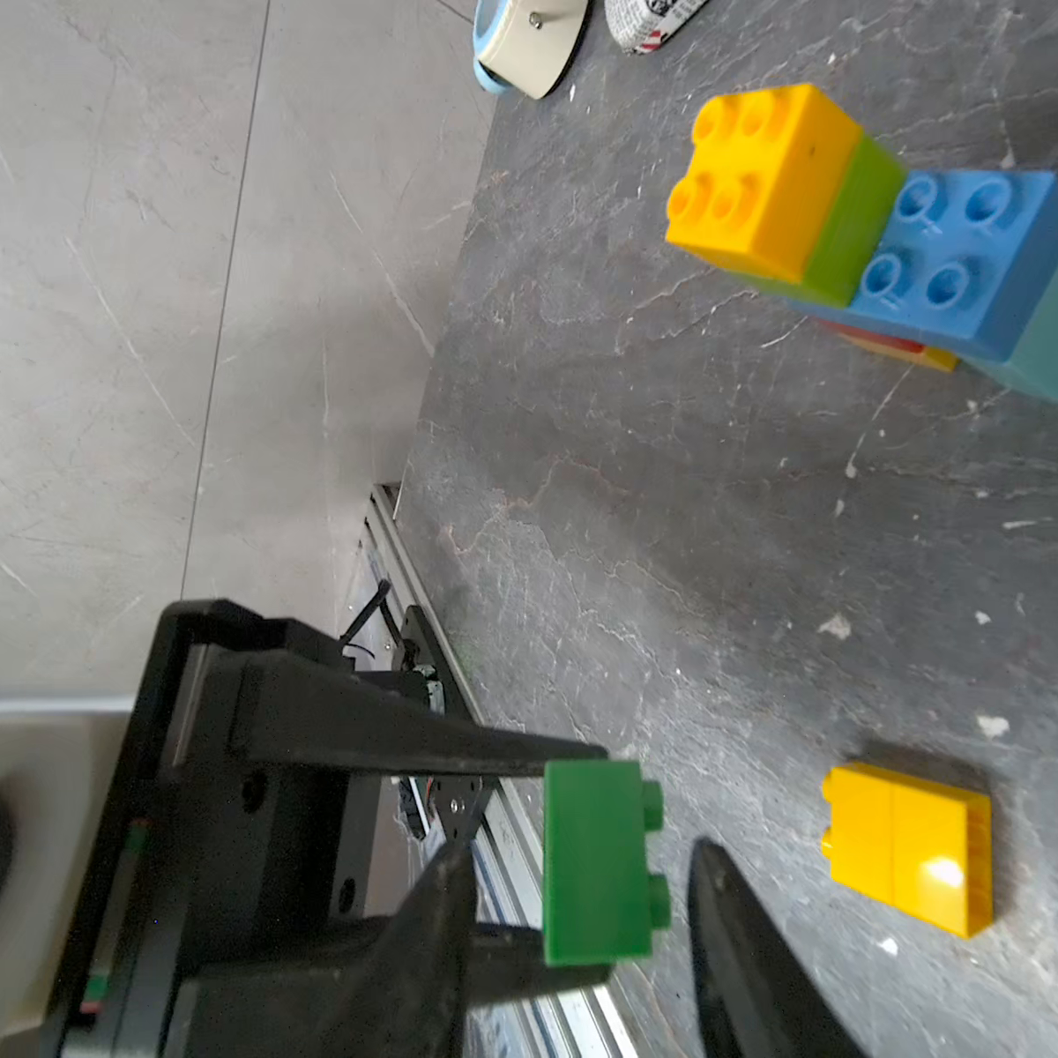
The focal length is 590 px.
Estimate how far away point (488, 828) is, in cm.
38.7
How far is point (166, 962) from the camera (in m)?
0.111
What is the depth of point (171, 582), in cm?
63.3
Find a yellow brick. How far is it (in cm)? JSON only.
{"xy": [750, 204], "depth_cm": 12.9}
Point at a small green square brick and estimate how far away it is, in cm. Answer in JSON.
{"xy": [603, 901], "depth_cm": 11.1}
